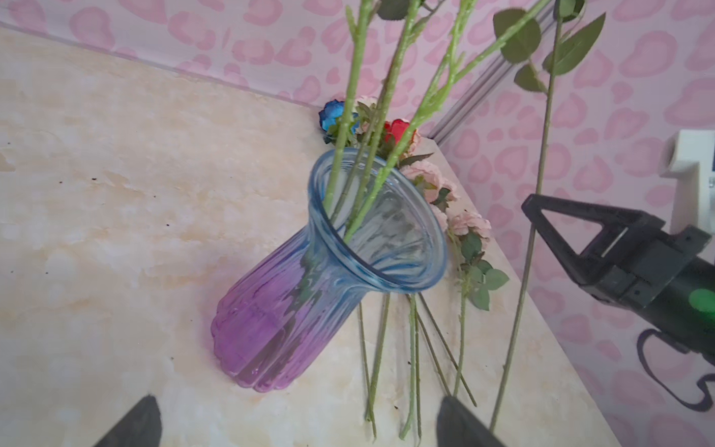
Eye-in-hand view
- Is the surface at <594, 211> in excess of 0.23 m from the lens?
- Yes
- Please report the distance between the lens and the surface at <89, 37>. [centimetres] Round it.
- Around 44 cm
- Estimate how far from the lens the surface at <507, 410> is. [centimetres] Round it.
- Around 52 cm
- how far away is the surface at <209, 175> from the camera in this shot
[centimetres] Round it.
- Around 43 cm
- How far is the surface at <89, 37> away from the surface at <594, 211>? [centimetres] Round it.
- Around 65 cm
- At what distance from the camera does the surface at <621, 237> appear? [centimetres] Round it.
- Around 31 cm
